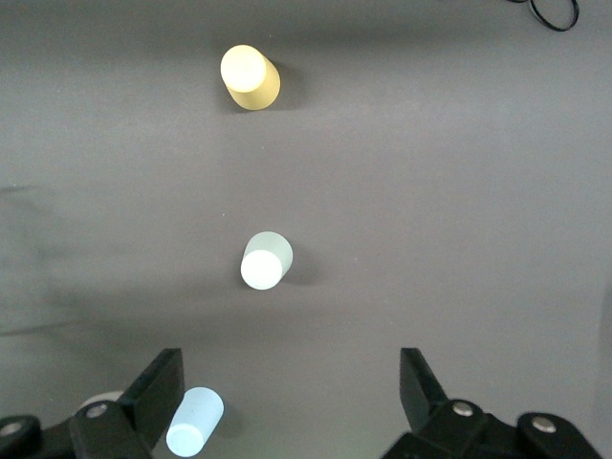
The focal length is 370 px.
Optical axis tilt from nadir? 10°.
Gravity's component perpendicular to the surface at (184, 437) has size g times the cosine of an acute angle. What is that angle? 1°.
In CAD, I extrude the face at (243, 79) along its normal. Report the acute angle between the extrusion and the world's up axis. 4°.
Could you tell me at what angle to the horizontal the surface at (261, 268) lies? 1°.
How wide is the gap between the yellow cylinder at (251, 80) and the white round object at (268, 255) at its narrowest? 7.1 inches.
